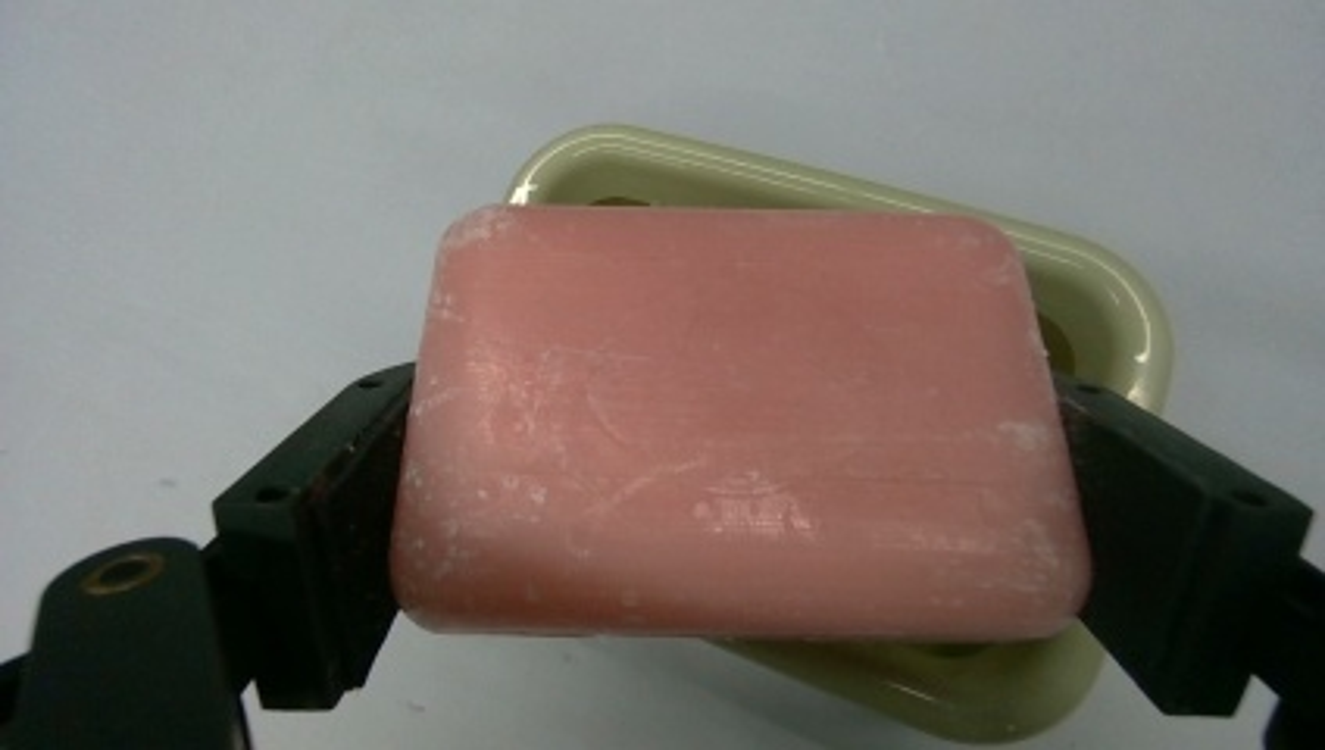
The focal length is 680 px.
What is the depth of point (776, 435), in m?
0.073
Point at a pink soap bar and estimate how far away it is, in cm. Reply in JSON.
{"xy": [739, 448], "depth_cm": 7.2}
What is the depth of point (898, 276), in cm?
8.1
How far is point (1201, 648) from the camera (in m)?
0.066
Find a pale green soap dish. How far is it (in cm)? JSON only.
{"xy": [982, 695], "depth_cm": 10.3}
